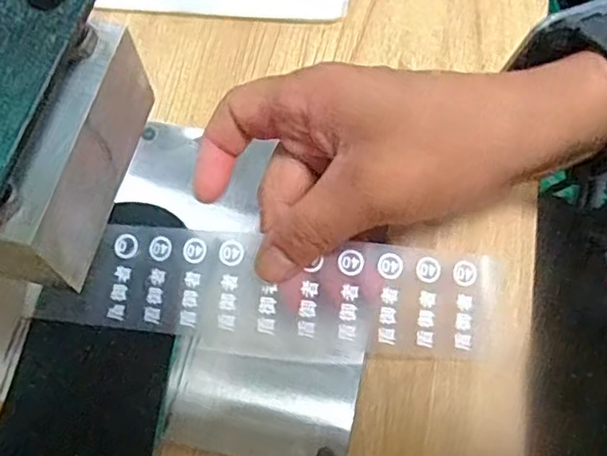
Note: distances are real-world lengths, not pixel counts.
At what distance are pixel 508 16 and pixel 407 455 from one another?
231 mm

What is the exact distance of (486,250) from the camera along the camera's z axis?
278mm

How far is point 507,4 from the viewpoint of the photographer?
340mm

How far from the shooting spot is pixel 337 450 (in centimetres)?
24.5

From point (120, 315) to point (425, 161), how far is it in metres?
0.139

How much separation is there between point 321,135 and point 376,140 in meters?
0.024

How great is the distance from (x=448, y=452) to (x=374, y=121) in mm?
130

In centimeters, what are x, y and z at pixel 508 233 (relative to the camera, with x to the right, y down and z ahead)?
(9.2, 0.2, 28.3)

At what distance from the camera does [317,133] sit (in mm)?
231

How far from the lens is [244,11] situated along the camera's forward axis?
0.342 meters

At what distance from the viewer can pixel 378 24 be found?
1.105ft

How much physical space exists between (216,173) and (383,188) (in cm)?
8.0

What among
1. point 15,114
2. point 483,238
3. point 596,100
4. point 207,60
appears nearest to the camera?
point 15,114

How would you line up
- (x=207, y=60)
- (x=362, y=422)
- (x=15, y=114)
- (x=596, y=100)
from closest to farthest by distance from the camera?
1. (x=15, y=114)
2. (x=596, y=100)
3. (x=362, y=422)
4. (x=207, y=60)

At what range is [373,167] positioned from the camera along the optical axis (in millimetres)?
215

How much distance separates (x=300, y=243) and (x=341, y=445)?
0.081 metres

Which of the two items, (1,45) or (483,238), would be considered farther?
(483,238)

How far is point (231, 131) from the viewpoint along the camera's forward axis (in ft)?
0.837

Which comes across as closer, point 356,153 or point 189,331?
point 356,153

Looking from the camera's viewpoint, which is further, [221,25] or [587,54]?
[221,25]

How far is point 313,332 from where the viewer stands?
249mm

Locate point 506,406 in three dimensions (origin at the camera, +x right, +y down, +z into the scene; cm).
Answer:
(8.0, 7.1, 25.1)

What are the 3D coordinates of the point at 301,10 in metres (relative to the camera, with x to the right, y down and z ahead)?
(-0.001, -0.117, 0.341)
